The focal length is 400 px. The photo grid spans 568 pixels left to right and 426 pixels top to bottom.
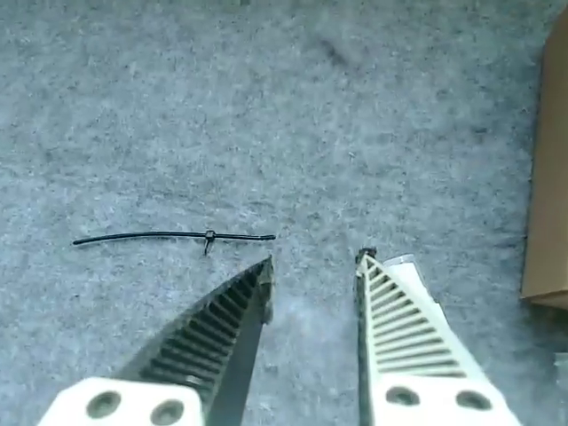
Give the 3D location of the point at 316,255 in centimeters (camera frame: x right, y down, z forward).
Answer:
(1.7, 2.2, 20.5)

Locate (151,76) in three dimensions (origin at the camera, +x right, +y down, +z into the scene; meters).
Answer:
(-0.082, -0.084, 0.250)

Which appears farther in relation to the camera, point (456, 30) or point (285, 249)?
point (456, 30)

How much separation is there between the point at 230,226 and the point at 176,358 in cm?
12.8

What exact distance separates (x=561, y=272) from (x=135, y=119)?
0.23 meters

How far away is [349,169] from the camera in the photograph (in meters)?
0.22

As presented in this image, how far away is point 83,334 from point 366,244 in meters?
0.15

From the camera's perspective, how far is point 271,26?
0.826 feet

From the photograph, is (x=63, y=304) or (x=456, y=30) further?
(x=456, y=30)

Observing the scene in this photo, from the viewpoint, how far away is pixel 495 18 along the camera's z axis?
23.6 cm

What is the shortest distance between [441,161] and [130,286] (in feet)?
0.58

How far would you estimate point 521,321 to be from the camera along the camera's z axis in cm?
18.5

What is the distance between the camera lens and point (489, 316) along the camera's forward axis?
0.615 feet

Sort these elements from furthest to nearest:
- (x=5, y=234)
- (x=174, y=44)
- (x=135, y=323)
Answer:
(x=174, y=44)
(x=5, y=234)
(x=135, y=323)

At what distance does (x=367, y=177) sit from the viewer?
0.704ft

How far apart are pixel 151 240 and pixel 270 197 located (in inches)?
2.68

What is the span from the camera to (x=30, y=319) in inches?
8.28

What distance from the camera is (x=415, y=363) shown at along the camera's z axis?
0.282 ft

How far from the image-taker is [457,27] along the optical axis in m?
0.24

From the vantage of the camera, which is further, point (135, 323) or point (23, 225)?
point (23, 225)

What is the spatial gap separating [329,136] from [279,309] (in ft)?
0.32

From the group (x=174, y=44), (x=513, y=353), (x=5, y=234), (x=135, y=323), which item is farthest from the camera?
(x=174, y=44)

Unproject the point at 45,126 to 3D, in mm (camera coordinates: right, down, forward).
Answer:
(-146, -53, 247)
